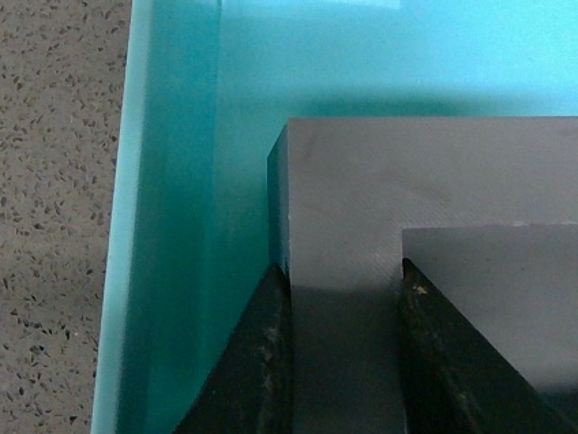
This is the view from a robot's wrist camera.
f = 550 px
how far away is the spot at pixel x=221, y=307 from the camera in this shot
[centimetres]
18.5 cm
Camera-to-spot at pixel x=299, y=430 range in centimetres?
9.1 cm
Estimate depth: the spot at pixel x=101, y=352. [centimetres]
8.5 cm
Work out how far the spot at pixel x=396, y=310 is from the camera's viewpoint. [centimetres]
9.3 cm
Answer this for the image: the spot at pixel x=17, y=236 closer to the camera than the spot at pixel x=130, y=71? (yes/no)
no
